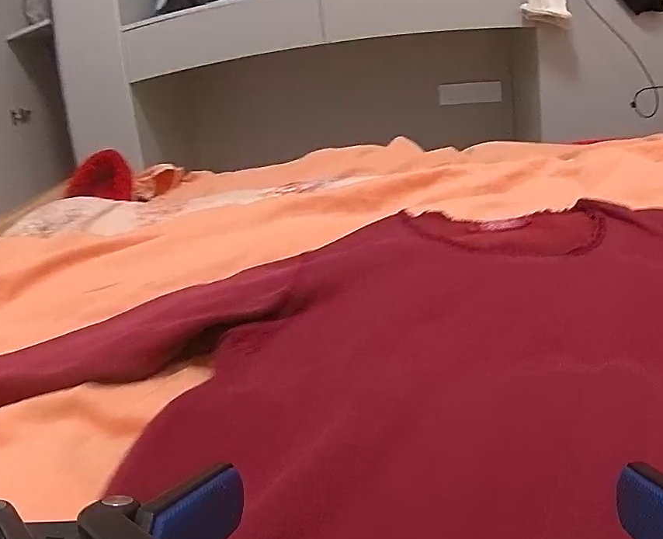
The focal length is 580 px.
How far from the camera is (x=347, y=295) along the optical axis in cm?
44.2

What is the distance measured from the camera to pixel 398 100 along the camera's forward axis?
7.571 feet

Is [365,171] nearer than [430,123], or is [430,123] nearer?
[365,171]

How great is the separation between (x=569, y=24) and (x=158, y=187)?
1.30 metres

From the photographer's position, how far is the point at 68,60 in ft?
6.08

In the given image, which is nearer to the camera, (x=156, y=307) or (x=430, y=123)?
(x=156, y=307)

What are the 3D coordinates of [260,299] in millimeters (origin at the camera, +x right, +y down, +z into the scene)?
(-54, 22, 439)

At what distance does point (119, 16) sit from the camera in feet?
5.90

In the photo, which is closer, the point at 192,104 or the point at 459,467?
the point at 459,467

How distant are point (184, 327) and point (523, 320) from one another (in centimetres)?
23.0

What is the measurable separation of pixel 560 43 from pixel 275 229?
57.85 inches

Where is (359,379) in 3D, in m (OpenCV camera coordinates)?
(0.015, 0.061, 0.323)

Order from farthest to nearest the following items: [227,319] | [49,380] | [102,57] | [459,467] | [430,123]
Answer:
[430,123] > [102,57] > [227,319] > [49,380] > [459,467]

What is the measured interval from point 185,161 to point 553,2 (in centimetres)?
150.7

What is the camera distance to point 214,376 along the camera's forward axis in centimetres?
36.2

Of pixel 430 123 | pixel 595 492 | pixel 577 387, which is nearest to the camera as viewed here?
pixel 595 492

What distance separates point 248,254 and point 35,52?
2.08 metres

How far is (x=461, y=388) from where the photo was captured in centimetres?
29.5

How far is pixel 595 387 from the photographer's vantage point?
0.893ft

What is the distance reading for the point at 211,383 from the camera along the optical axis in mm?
324

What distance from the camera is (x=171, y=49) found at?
6.035 ft

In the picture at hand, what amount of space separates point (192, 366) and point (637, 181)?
51.5 centimetres

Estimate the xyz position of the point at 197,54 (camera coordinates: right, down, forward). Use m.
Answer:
(-0.468, -0.722, 1.839)
